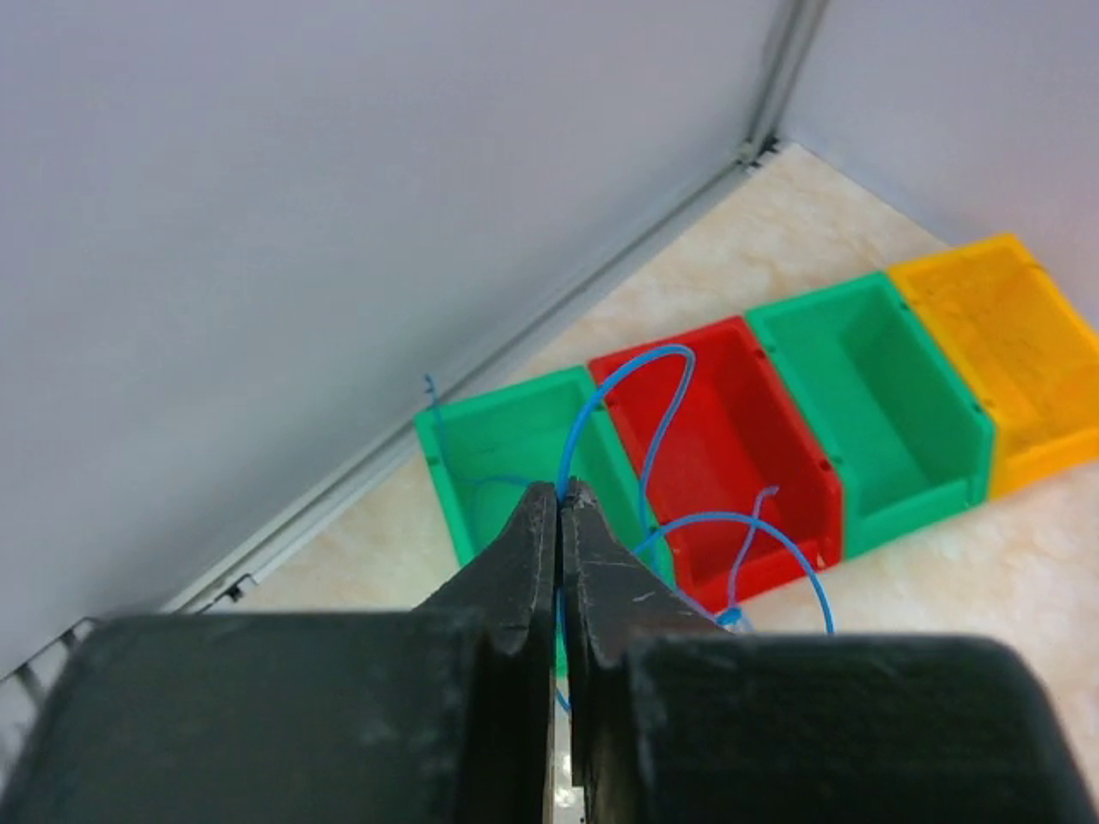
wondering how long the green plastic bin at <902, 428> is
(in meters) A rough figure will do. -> roughly 0.18m
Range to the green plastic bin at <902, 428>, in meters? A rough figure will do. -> roughly 0.51m
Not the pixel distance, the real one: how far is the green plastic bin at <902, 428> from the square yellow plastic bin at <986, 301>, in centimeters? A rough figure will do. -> roughly 14cm
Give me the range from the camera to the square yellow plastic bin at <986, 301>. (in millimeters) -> roughly 541mm
